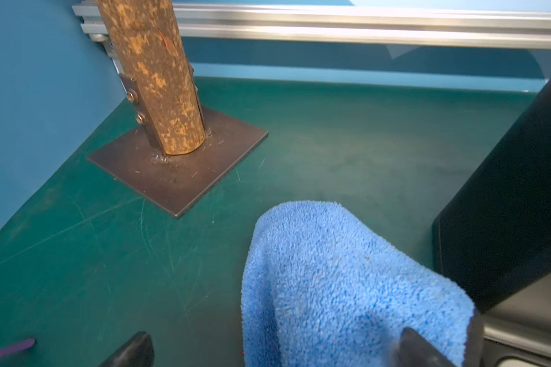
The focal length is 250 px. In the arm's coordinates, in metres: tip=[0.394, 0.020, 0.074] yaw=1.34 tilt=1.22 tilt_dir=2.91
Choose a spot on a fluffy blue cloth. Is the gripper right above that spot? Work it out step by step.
Fluffy blue cloth: pixel (337, 279)
Spot straight below the gripper: (276, 356)
Gap right in the image ~ 0.025 m
Gap up in the image ~ 0.012 m
Image right, in the arm's axes = (cos(yaw), sin(yaw)) = (cos(1.34), sin(1.34)) = (0.229, 0.973)
Image up, in the arm's axes = (-sin(yaw), cos(yaw)) = (-0.973, 0.229)
Move = gap right * image right + gap up * image up = 0.025 * (0.229, 0.973) + 0.012 * (-0.973, 0.229) = (-0.006, 0.027) m
New position = tip + move = (0.394, 0.020) + (-0.006, 0.027) = (0.388, 0.047) m
Length of the move = sqrt((-0.006)**2 + 0.027**2) = 0.028 m
Lined up (within 0.02 m)? 0.028 >= 0.02, so no
